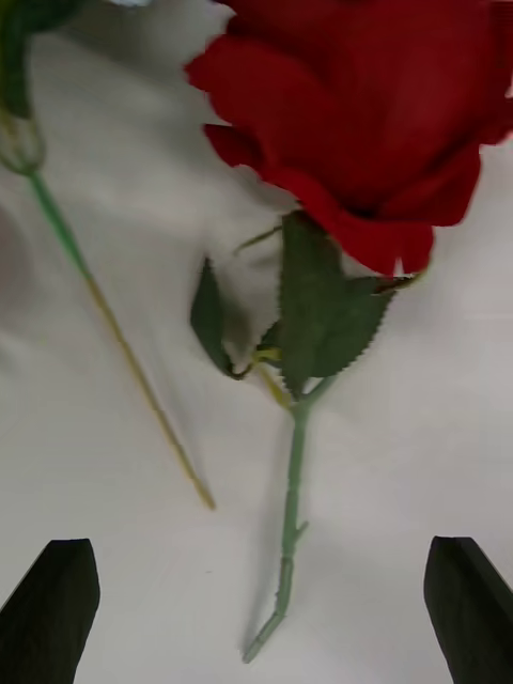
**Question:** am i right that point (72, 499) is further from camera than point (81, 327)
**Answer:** yes

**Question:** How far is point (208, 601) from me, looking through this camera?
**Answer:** 0.226 m

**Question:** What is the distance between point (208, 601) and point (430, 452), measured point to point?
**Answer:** 0.146 m

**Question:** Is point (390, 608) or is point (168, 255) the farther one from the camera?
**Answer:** point (390, 608)

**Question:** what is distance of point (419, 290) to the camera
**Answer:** 0.157 m

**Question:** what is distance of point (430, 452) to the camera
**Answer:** 0.174 m

